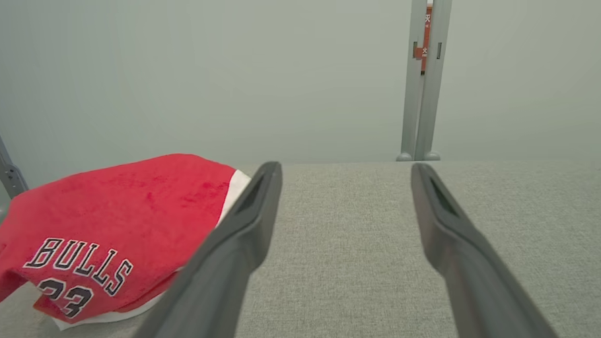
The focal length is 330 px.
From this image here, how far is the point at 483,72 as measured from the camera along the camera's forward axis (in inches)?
26.07

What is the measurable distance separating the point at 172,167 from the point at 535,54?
74.5 cm

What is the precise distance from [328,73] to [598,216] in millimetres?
532

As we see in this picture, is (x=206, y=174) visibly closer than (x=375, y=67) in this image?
Yes

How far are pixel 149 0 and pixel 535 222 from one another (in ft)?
2.476

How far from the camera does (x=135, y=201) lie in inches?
12.17

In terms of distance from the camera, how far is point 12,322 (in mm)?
281

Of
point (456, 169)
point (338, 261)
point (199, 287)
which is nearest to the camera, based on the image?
point (199, 287)

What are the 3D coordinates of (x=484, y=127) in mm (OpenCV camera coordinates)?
(440, -99, 722)

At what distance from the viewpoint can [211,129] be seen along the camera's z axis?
2.543 feet

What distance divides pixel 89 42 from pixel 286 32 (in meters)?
0.417

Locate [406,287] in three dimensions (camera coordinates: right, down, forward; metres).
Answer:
(0.087, 0.097, 0.257)

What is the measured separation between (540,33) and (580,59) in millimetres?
121

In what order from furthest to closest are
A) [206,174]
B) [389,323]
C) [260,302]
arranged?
[206,174] > [260,302] > [389,323]

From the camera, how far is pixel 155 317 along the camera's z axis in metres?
0.062

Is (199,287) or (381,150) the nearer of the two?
(199,287)

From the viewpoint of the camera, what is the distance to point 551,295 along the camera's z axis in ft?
0.766

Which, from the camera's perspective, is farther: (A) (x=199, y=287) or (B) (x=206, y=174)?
(B) (x=206, y=174)

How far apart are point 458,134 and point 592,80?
0.322 m

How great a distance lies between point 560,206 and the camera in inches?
12.88

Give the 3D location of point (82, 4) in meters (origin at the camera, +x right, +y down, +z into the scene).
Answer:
(-0.438, -0.333, 0.667)

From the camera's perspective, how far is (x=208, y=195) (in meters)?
0.333

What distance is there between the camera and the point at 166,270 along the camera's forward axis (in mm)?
262
